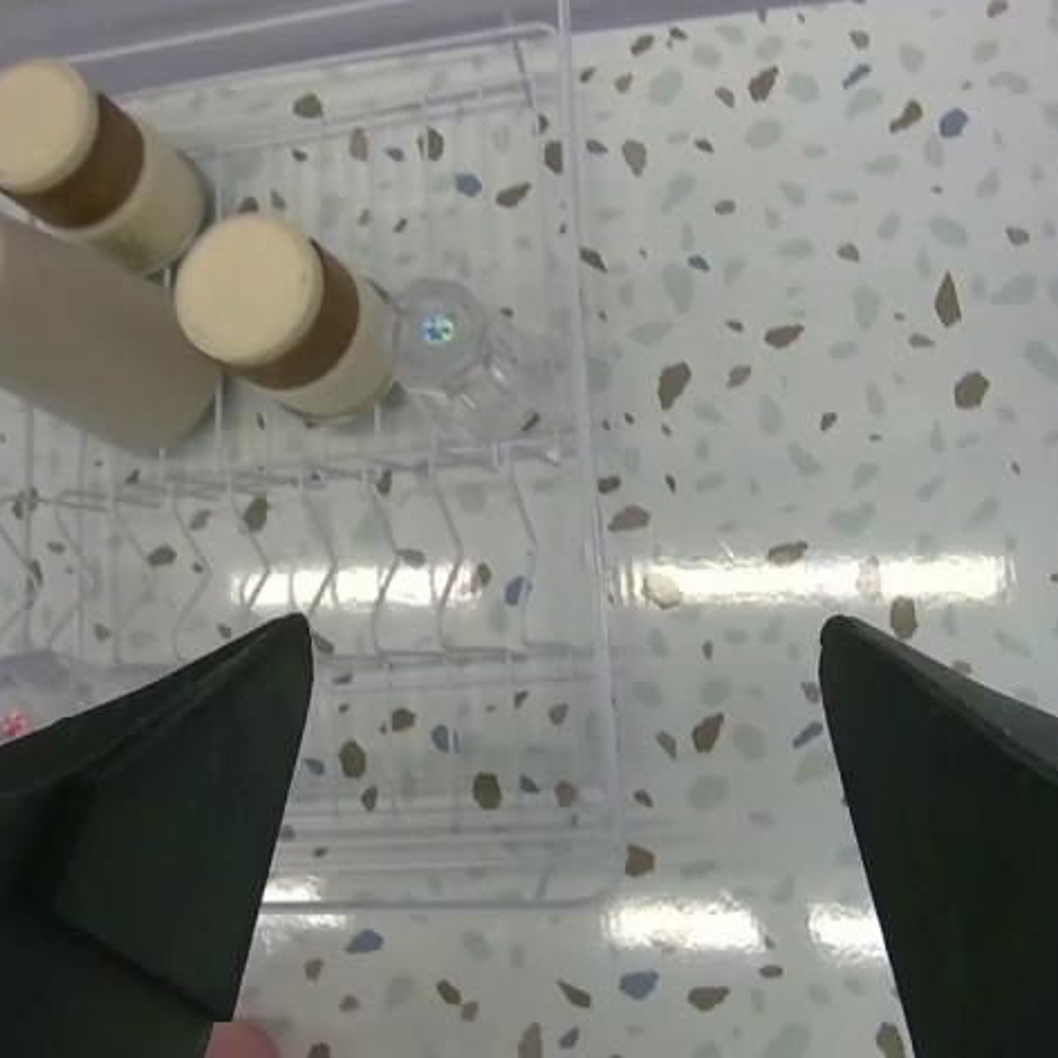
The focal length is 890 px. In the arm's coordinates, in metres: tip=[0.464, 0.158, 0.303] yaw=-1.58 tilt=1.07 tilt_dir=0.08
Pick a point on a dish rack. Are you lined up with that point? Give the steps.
Dish rack: at (442, 565)
Spot straight below the gripper: (670, 680)
Error right in the image ≈ -0.114 m
Error up in the image ≈ 0.058 m
Image right, in the arm's axes = (cos(yaw), sin(yaw)) = (cos(-1.58), sin(-1.58)) = (-0.009, -1.000)
Image up, in the arm's axes = (-sin(yaw), cos(yaw)) = (1.000, -0.009)
Move = error right * image right + error up * image up = -0.114 * (-0.009, -1.000) + 0.058 * (1.000, -0.009) = (0.059, 0.113) m
Target = tip + move = (0.464, 0.158) + (0.059, 0.113) = (0.523, 0.271) m
Distance to move = sqrt(0.059^2 + 0.113^2) = 0.127 m
Lined up (within 0.02 m)? 0.127 >= 0.02, so no
